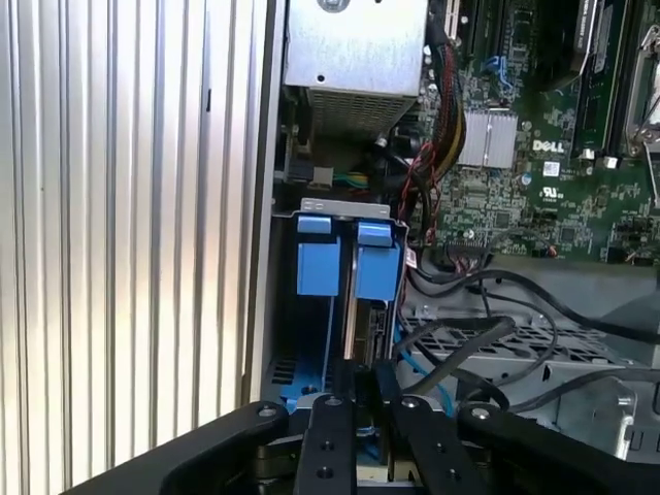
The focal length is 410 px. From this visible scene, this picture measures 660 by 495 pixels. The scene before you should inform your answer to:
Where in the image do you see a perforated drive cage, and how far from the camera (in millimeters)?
(534,353), 288 millimeters

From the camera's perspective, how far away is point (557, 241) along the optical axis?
0.345 meters

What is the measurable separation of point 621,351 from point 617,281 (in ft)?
0.302

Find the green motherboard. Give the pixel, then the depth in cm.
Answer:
[516, 197], 33.8 cm

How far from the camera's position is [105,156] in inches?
13.70

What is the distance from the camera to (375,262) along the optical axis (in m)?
0.203

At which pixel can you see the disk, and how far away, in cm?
[351,310], 21.5 cm

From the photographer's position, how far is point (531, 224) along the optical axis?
341 millimetres

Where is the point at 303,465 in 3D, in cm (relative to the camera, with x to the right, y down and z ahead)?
(-0.5, 4.3, 8.1)

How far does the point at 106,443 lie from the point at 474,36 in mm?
475

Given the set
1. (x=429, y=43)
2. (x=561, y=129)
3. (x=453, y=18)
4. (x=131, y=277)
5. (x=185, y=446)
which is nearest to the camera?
(x=185, y=446)

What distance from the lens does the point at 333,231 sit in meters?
0.208

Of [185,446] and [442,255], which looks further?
[442,255]

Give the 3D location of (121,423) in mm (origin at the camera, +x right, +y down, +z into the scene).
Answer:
(-193, 158, 375)

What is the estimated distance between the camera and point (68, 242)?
1.173ft

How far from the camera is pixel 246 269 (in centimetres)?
36.6

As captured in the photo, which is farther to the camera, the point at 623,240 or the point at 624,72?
the point at 623,240

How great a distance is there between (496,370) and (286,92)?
0.220m

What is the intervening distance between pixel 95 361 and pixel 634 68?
20.49 inches

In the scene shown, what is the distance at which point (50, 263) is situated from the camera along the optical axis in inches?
14.05
